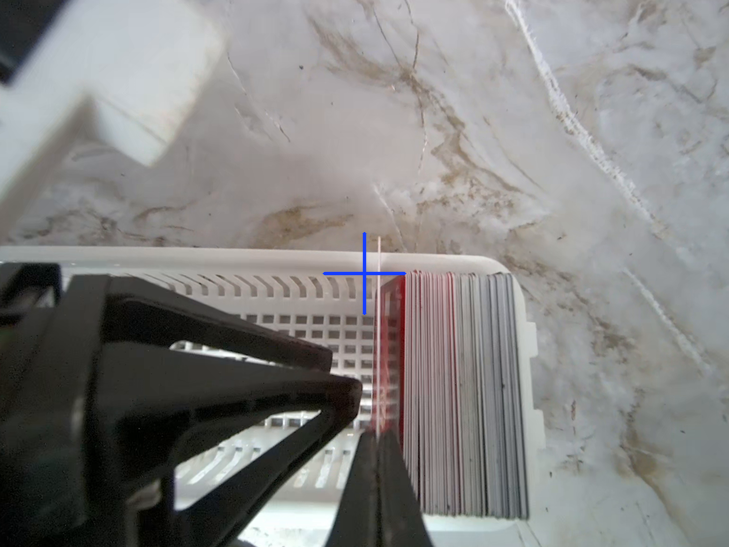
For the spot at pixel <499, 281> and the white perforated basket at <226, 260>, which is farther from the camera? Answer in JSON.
{"value": "white perforated basket at <226, 260>"}
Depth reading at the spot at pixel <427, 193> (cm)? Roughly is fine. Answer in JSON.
{"value_cm": 20}
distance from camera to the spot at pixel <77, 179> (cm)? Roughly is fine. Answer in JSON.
{"value_cm": 21}
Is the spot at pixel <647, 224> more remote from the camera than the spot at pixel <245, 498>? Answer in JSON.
{"value": true}
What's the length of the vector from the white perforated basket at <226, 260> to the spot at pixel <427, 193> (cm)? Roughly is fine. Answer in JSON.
{"value_cm": 12}
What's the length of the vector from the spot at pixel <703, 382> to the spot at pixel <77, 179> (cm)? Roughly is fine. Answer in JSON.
{"value_cm": 39}
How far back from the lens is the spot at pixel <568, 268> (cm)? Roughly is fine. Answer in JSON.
{"value_cm": 18}
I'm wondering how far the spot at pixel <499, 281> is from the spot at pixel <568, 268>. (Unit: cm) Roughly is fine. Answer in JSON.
{"value_cm": 9}
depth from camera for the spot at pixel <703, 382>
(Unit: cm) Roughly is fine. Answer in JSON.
{"value_cm": 17}
